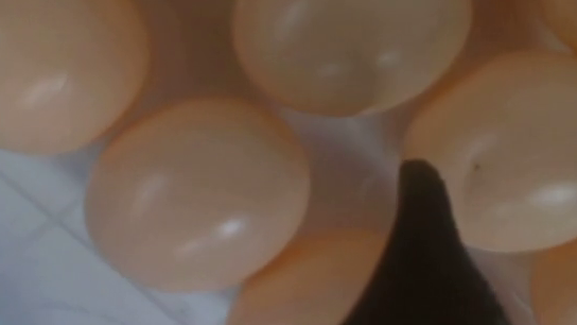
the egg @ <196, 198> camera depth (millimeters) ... 139
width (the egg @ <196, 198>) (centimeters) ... 5
